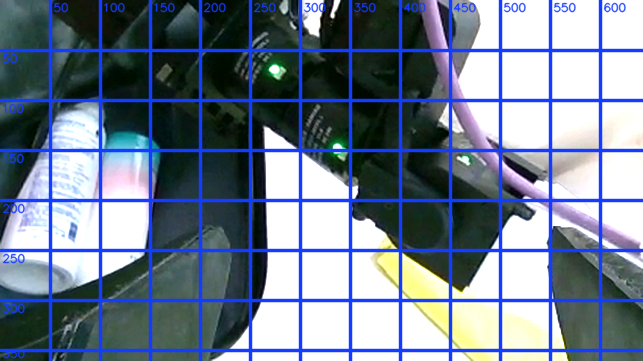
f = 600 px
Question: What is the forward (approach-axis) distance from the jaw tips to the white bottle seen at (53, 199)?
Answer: about 13.8 cm

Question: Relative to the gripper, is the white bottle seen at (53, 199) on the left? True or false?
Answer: true

